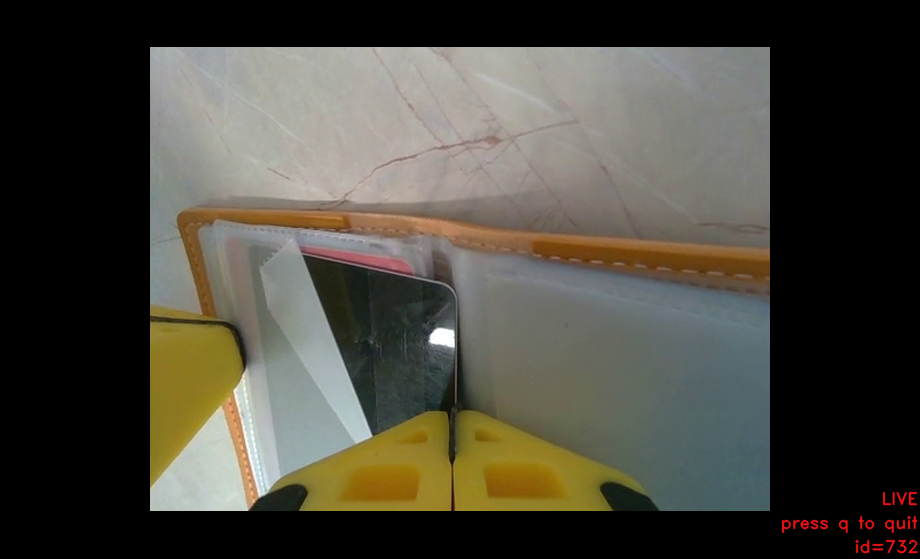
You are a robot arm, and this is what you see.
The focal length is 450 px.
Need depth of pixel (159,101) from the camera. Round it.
Pixel (159,101) sits about 11 centimeters away.

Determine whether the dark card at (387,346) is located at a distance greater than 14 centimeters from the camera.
nope

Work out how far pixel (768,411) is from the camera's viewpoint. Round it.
6 centimeters, roughly.

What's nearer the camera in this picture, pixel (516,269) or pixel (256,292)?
That's pixel (516,269).

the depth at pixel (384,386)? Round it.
It's about 10 centimeters away.

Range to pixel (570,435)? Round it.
8 centimeters or so.

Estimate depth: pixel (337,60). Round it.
8 centimeters or so.

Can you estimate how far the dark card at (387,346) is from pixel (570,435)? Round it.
~4 centimeters

